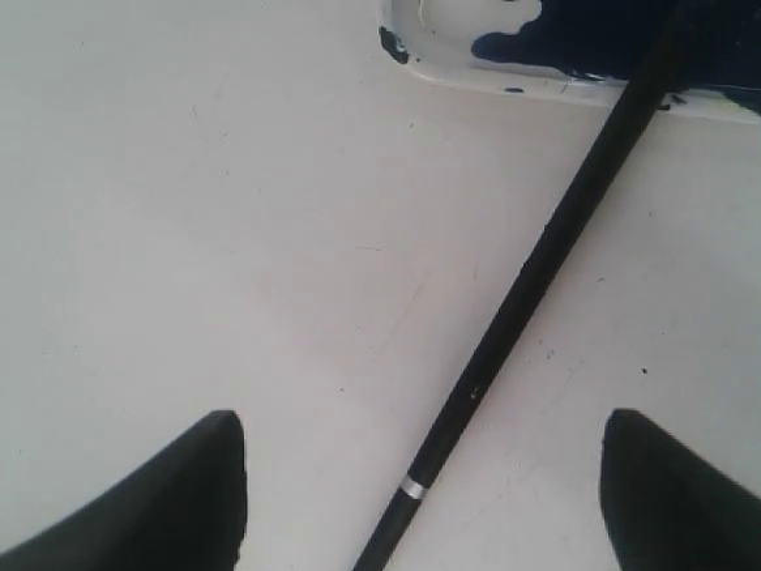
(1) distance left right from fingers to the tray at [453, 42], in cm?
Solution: Around 1.3 cm to the right.
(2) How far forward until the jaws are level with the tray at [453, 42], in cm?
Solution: Still 16.8 cm.
